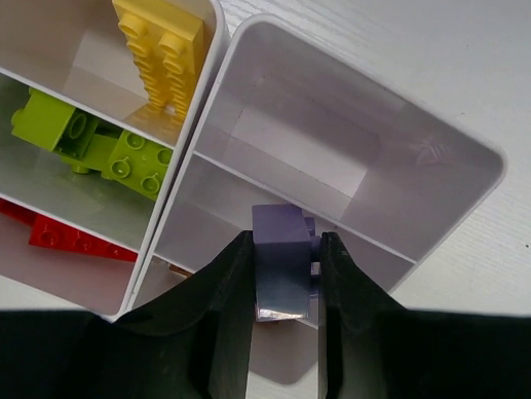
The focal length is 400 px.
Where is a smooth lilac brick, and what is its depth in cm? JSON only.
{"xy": [280, 232], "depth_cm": 14.0}
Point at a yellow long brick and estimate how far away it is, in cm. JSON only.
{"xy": [163, 40], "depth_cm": 14.9}
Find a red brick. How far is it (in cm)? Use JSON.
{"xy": [66, 238], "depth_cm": 20.9}
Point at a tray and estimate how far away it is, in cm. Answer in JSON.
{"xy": [456, 164], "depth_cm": 15.1}
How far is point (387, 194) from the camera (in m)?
0.209
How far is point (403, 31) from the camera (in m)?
0.244
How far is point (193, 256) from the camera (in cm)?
18.0
